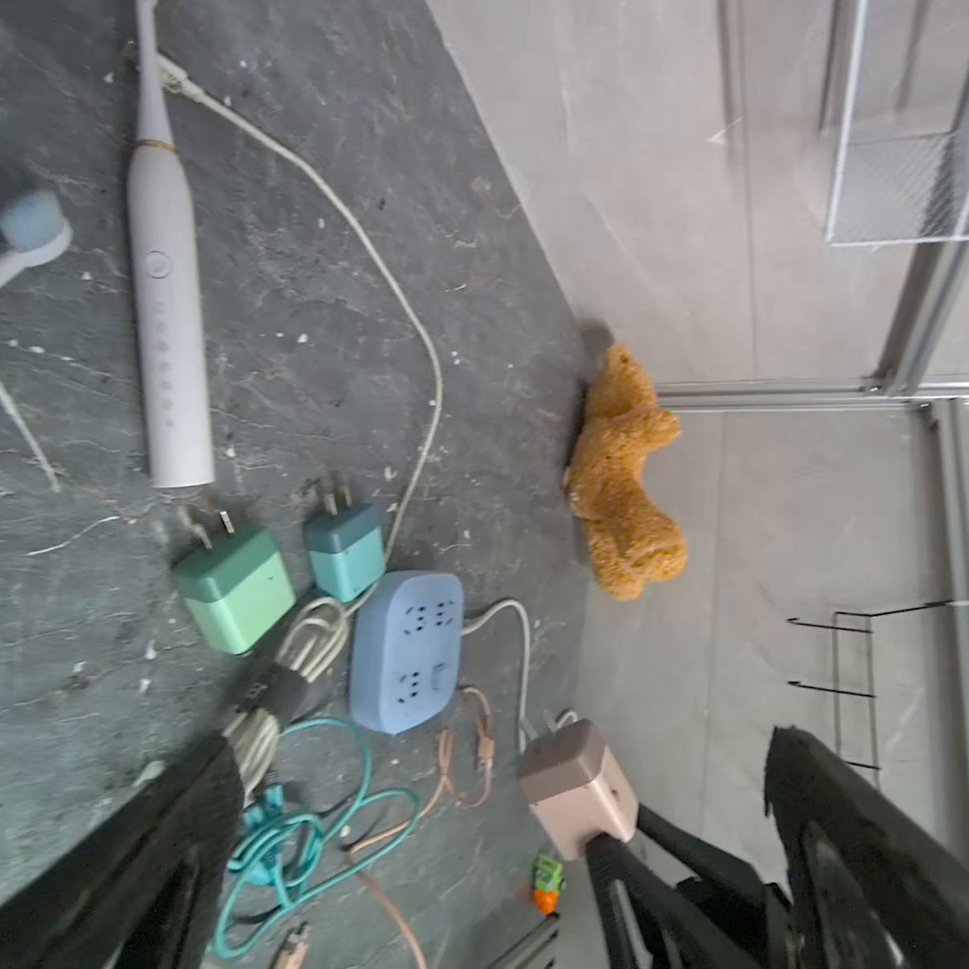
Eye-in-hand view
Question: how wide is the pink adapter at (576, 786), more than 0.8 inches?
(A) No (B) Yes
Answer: (B) Yes

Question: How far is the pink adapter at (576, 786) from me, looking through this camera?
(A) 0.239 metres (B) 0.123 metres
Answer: (A) 0.239 metres

